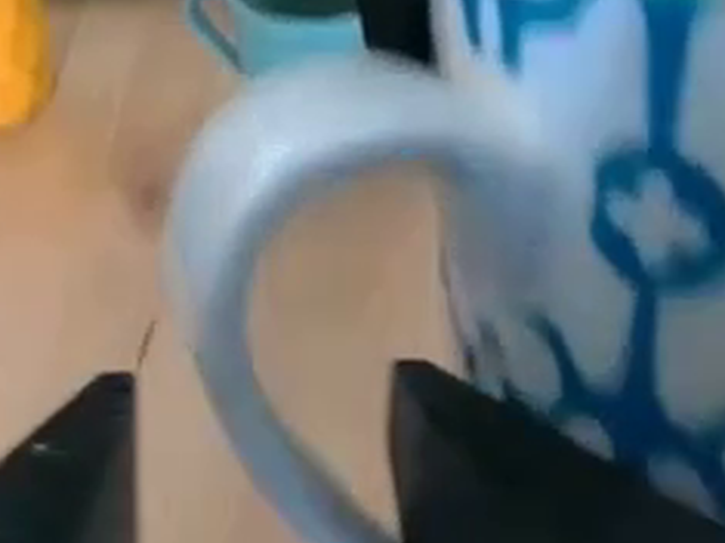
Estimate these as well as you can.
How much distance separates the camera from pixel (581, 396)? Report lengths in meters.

0.090 m

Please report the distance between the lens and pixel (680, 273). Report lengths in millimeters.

78 mm

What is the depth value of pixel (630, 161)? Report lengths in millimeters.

75 mm

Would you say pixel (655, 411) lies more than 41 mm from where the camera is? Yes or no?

yes

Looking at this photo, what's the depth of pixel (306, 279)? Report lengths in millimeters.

471 mm

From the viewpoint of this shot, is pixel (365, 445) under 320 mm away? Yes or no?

no

